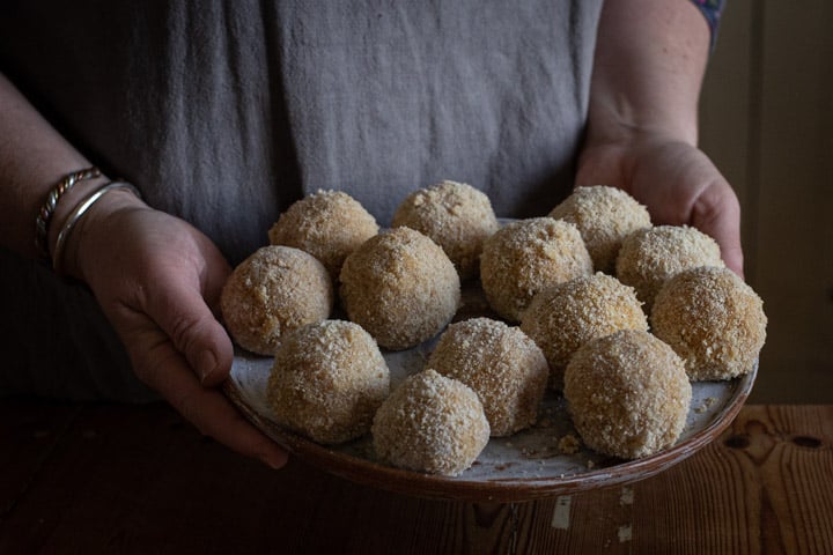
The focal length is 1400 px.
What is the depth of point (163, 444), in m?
0.891
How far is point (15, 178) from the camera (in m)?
0.899
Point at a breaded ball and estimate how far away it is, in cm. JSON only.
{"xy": [627, 394], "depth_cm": 70.6}
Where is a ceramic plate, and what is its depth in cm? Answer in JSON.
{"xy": [503, 456], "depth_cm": 71.1}
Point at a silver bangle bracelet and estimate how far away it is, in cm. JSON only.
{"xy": [80, 215], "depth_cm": 89.3}
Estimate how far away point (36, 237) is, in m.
0.897
